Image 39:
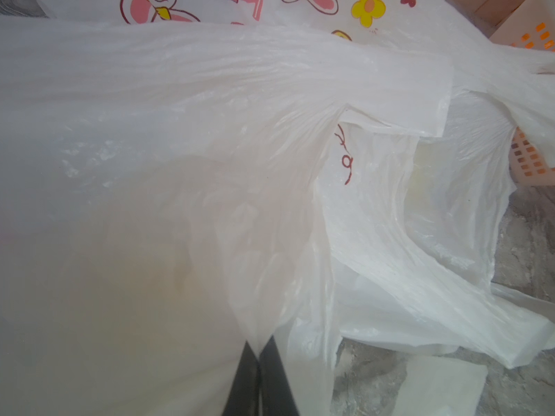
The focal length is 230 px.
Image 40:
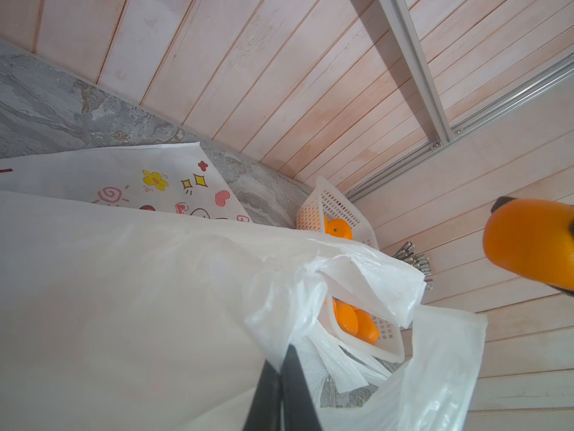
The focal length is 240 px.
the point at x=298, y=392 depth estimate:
0.07 m
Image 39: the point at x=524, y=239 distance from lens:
0.35 m
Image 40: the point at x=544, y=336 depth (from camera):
0.55 m
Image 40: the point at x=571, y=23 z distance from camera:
0.52 m
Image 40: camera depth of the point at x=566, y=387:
0.51 m
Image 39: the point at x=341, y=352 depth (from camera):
0.20 m
